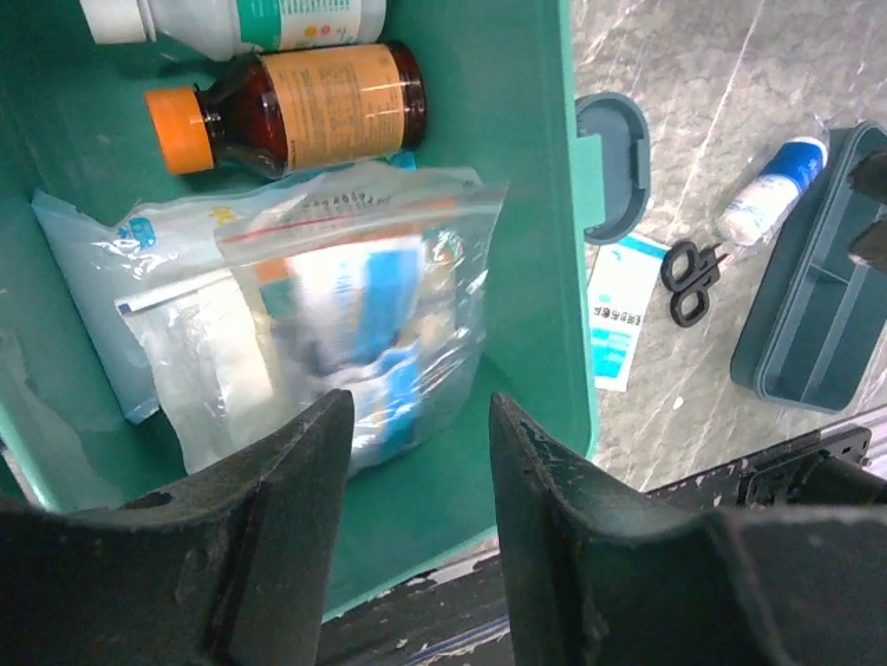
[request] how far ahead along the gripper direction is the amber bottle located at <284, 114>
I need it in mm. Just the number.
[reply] 100
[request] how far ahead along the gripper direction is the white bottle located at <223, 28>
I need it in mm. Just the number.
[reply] 115
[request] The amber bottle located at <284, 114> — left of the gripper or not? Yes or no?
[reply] Yes
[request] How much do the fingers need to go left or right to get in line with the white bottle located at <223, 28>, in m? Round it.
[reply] 0.08 left
